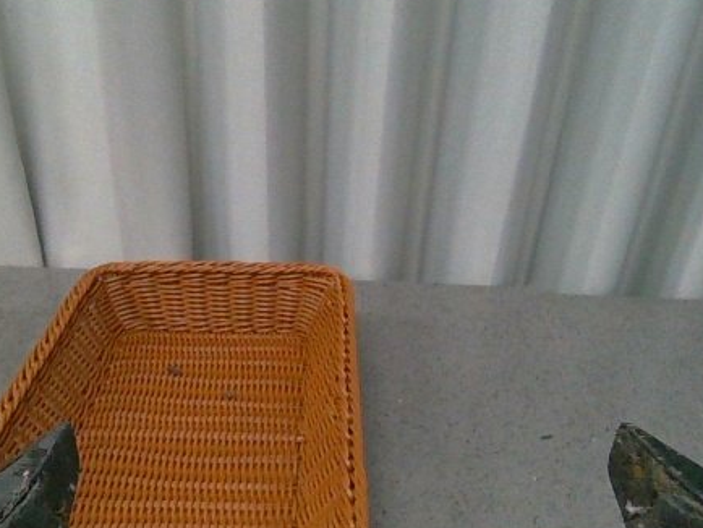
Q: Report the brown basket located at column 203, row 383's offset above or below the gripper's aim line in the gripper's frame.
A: You'd move 10.4 inches down.
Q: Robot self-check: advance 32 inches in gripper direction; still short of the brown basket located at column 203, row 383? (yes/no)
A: no
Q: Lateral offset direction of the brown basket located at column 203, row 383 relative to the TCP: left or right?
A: Pretty sure it's left.
